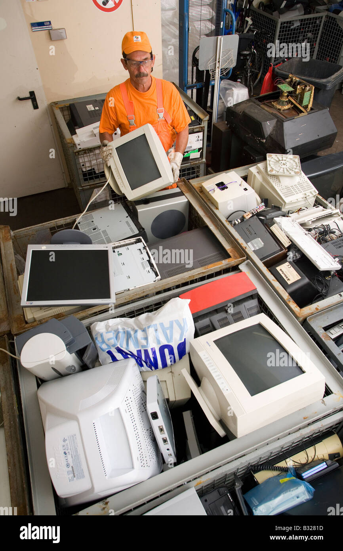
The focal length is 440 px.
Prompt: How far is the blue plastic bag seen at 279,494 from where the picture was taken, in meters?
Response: 1.363

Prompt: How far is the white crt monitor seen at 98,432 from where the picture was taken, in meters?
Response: 1.250

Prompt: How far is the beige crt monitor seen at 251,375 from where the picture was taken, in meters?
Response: 1.388

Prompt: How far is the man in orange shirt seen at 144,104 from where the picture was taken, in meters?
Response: 2.245

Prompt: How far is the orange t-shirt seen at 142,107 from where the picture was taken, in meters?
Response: 2.247

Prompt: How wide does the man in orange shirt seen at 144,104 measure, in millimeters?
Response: 412

